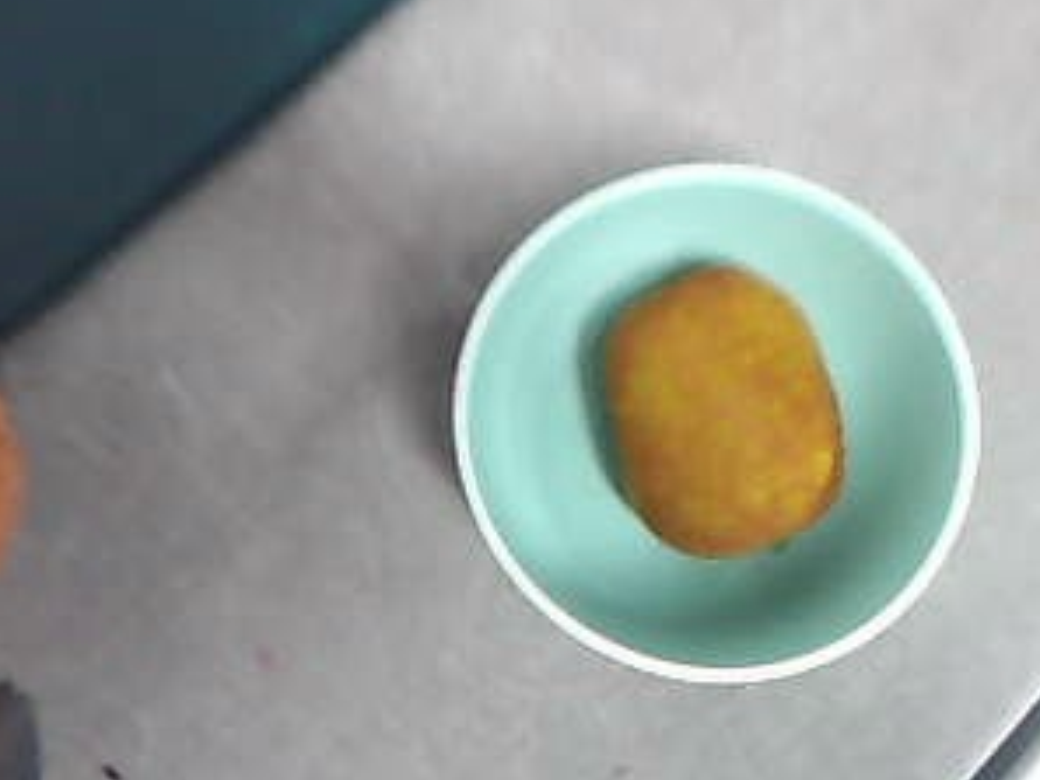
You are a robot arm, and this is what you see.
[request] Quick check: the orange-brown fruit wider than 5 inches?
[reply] no
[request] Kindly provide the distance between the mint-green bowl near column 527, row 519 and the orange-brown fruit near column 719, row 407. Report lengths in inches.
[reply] 2.3
